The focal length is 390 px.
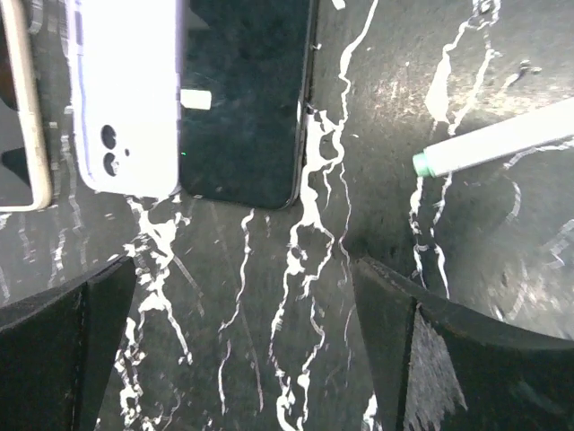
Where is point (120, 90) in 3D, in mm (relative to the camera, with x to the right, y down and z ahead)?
(-102, -76, 231)

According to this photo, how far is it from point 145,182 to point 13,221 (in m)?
0.149

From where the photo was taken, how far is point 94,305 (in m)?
0.109

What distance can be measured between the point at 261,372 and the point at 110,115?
18.4 centimetres

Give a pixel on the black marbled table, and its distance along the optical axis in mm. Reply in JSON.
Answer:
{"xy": [241, 270], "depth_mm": 226}

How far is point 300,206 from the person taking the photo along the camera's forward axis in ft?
0.673

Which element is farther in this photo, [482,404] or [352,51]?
[352,51]

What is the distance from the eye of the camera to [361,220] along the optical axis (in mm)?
194

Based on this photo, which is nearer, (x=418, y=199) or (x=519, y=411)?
(x=519, y=411)

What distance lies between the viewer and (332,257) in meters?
0.203

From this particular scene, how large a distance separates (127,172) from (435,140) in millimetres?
179

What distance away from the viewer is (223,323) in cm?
23.8

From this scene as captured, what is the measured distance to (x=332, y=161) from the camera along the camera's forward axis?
0.194 metres

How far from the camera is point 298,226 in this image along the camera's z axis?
0.208 m

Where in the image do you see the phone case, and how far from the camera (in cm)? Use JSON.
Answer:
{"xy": [124, 95], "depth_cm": 23.1}

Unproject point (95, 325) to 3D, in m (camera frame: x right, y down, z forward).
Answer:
(-0.056, 0.032, 0.109)

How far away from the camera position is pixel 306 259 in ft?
0.686

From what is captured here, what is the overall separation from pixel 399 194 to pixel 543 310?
7.7 centimetres

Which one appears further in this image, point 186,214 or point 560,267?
point 186,214
